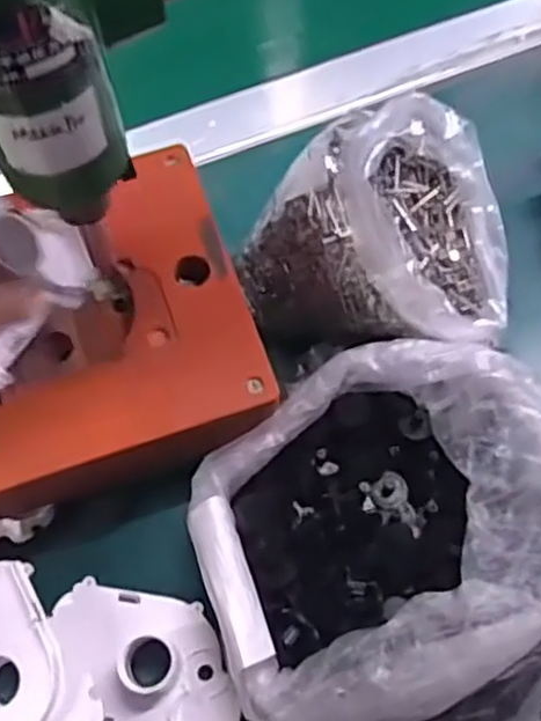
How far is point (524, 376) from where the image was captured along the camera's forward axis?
36.7 centimetres

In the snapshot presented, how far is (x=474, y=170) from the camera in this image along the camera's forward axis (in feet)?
1.291

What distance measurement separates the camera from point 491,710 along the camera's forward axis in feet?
1.086

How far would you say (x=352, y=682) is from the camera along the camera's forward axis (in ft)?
1.011

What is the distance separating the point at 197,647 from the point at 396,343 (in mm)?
180

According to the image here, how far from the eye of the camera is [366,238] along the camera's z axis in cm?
35.7

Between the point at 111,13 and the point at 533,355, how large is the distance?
29.8cm

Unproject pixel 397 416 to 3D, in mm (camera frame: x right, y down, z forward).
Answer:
(68, 31, 402)

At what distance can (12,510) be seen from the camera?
38.5 cm

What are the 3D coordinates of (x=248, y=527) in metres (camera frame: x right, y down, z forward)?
(-0.011, 0.084, 0.366)

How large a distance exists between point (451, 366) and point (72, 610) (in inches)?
8.70

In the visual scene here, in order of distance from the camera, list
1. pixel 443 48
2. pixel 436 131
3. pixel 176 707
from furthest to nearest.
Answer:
pixel 443 48 > pixel 436 131 > pixel 176 707

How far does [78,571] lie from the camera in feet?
1.440

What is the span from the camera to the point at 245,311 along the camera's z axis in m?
0.371

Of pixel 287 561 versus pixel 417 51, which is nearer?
pixel 287 561

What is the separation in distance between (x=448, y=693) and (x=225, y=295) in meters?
0.211

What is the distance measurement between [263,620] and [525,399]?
166mm

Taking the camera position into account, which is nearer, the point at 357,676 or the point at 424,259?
the point at 357,676

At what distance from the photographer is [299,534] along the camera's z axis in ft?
1.213

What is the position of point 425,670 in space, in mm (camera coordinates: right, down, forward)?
(67, 134, 310)

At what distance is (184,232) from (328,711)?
23.8 cm

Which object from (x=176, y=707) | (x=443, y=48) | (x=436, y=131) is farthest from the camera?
(x=443, y=48)

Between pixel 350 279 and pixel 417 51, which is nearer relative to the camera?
pixel 350 279
